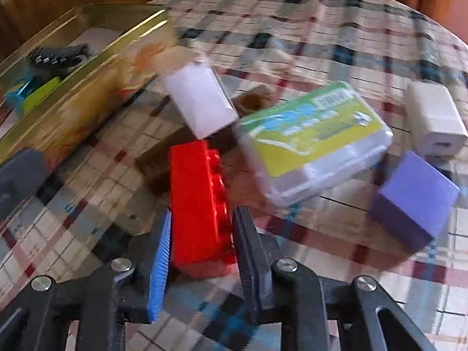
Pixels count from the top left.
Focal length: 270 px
Q1. For a two-finger grasp, how wide is the red toy brick (inches)?
A1. 1.0 inches.

Q2. What's nearer the camera in this picture, the red toy brick or the checked cloth?
A2. The red toy brick.

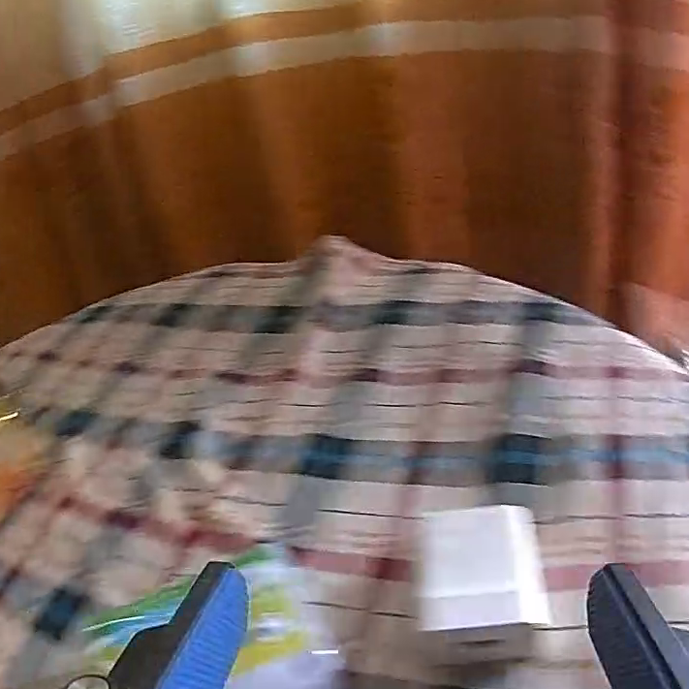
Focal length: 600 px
Q3. For a two-finger grasp, how wide is the white power adapter (inches)?
A3. 1.5 inches.

